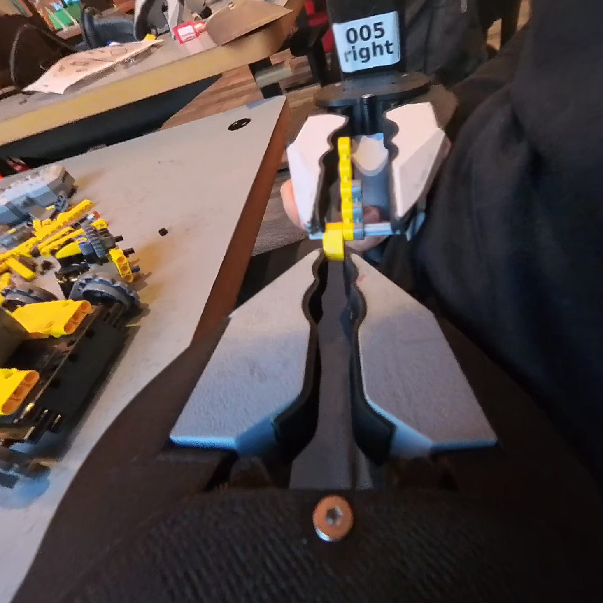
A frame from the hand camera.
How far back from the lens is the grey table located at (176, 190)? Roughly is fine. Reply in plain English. That's 390 millimeters.
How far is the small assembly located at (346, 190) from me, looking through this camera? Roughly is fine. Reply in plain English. Somewhere near 128 millimeters.
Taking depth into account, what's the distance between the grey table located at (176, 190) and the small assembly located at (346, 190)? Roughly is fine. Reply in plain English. That's roughly 317 millimeters.
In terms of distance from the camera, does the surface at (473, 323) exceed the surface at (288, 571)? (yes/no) Yes
